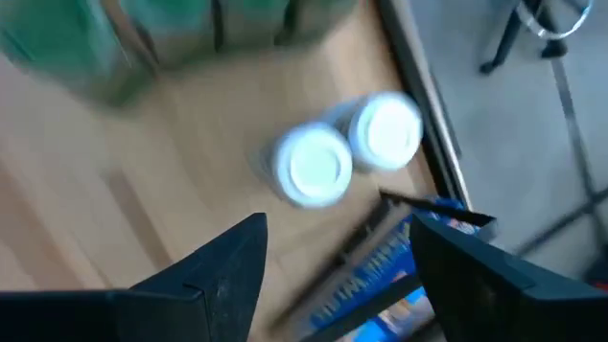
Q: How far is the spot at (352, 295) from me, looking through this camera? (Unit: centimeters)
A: 32.4 centimeters
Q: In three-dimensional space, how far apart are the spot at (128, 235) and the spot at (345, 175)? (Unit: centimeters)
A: 22.1 centimeters
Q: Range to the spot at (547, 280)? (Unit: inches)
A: 2.4 inches
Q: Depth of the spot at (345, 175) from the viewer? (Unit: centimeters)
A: 18.0 centimeters
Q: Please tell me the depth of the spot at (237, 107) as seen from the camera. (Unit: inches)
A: 10.4 inches
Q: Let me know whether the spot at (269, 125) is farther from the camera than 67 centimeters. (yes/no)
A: no
